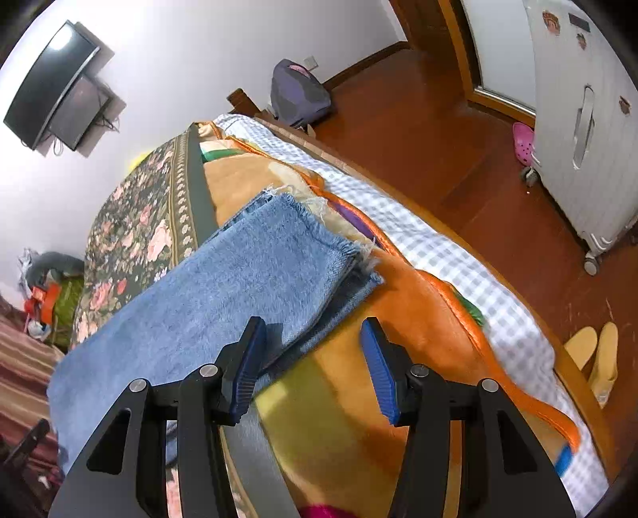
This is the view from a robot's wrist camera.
whats closer to the camera the orange blanket at pixel column 419, row 319 or the point at column 473, row 92
Answer in JSON.
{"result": "orange blanket at pixel column 419, row 319"}

Locate the backpack with one point. Answer in JSON.
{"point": [299, 96]}

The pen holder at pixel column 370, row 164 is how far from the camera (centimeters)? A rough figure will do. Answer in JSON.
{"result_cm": null}

Do you have the frayed leg hems in sight? Answer in JSON.
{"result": true}

